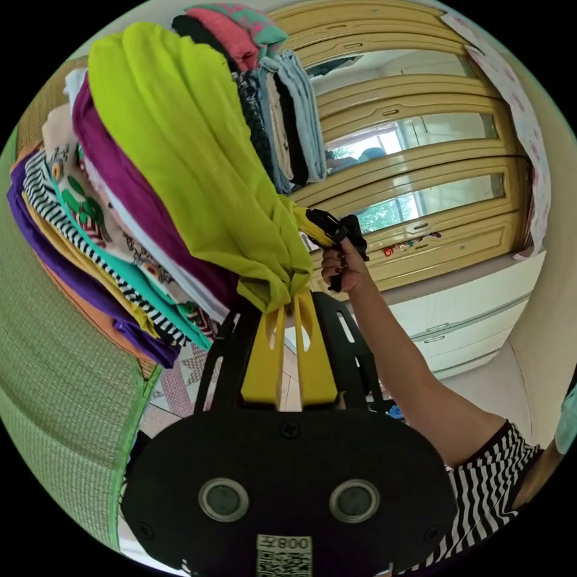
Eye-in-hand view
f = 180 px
is pixel column 419, row 294 more distant from the lens than pixel column 268, row 438
Answer: yes
Which is the far one, pixel column 314, row 378 or pixel column 328, row 444?
Answer: pixel column 314, row 378
Tell me the distance between the camera and pixel column 359, row 444. Report lengths in cm.
Answer: 4.0 cm
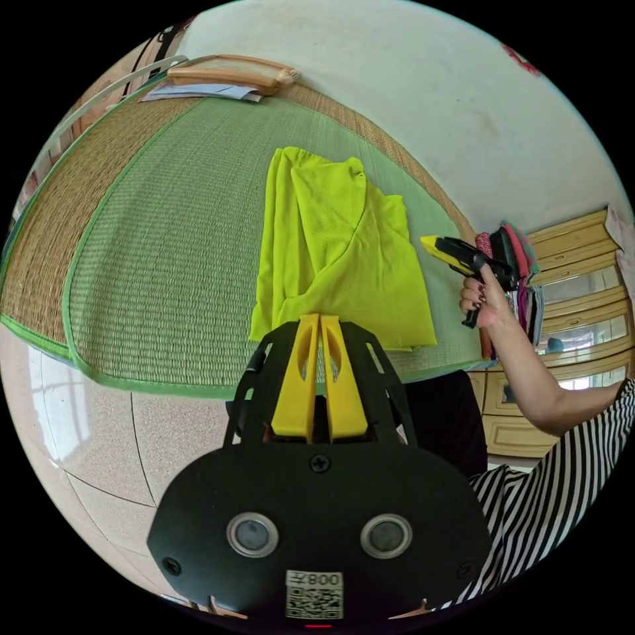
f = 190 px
is pixel column 184, row 274 more distant from the lens than pixel column 338, row 243
Answer: no
Which is the far one, pixel column 331, row 213 or pixel column 460, row 196?
Answer: pixel column 460, row 196
Tell me the distance between the camera and pixel column 261, row 307. Report lengths in cm.
Answer: 27.0 cm
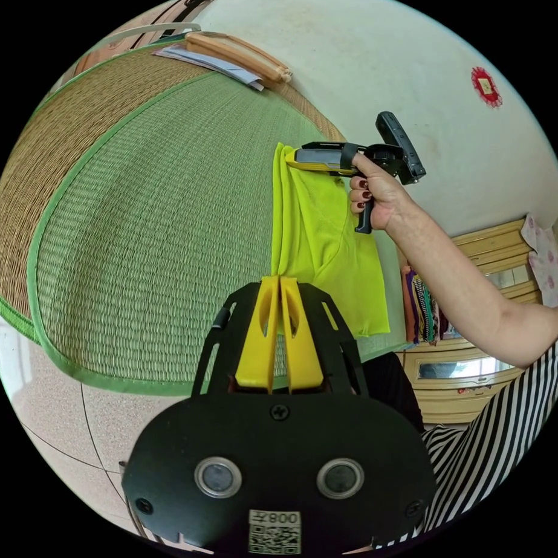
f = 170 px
is pixel column 140, row 254 more distant from the lens than pixel column 181, row 256
Answer: no
Which is the far one, pixel column 183, row 381 or pixel column 196, row 208?
Answer: pixel column 196, row 208
Tell me the distance between the camera and pixel column 201, row 145. Report lengths in cm.
Answer: 23.8 cm
